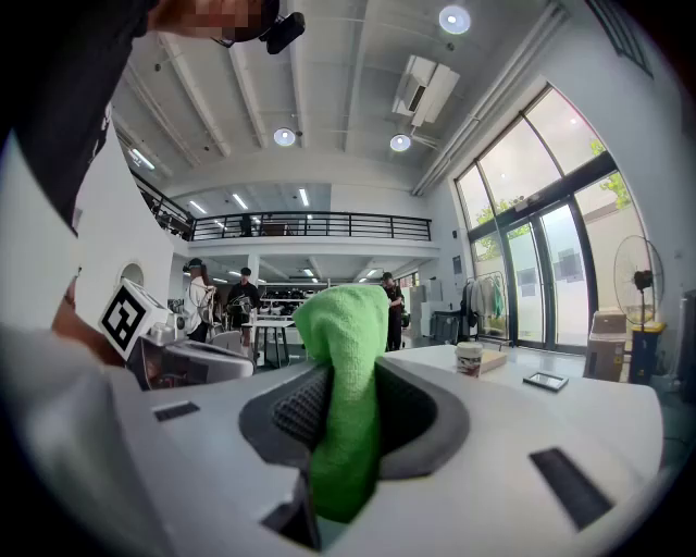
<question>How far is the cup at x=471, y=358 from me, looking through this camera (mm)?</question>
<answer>388</answer>
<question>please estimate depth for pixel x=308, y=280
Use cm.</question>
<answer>643.6</answer>
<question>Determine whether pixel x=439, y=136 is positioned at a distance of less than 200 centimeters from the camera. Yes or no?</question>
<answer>No.</answer>
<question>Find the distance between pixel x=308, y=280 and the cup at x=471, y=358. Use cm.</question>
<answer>642.3</answer>
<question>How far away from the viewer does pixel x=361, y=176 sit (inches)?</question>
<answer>188.8</answer>
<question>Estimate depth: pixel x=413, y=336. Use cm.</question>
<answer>463.3</answer>
